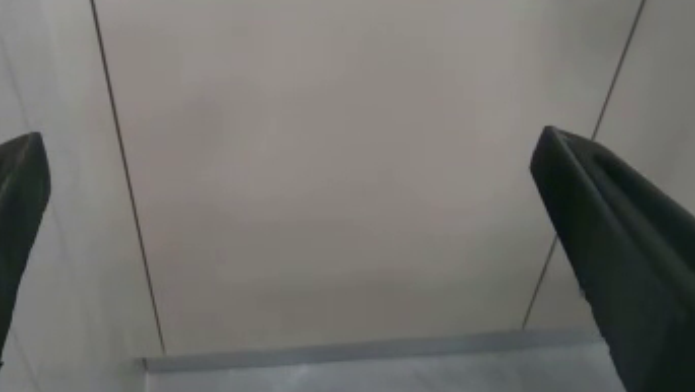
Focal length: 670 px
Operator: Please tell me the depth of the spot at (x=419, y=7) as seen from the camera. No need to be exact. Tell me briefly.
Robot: The depth is 454 millimeters.
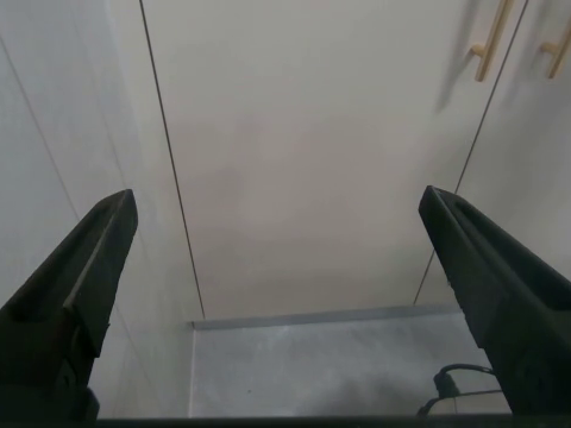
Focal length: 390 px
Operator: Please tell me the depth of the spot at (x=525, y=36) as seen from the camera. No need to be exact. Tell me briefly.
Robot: The depth is 425 millimeters.
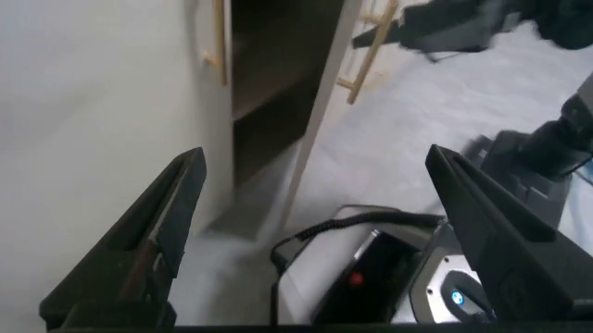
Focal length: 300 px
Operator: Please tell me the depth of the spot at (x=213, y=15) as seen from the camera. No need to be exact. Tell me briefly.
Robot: The depth is 325 millimeters.
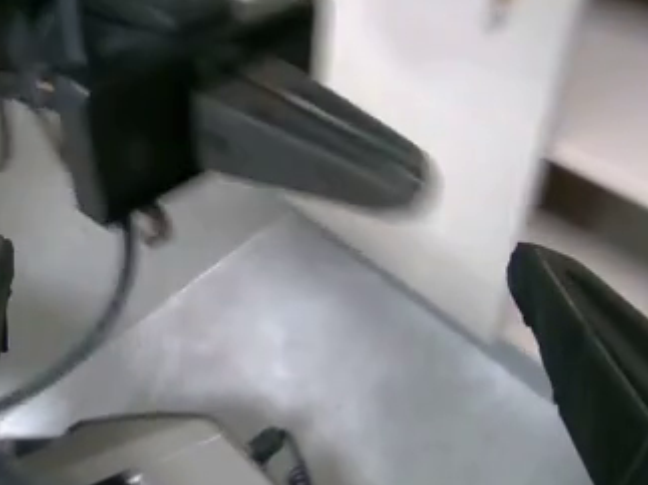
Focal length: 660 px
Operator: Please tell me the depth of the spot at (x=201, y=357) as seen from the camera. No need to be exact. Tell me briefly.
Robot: The depth is 980 millimeters.
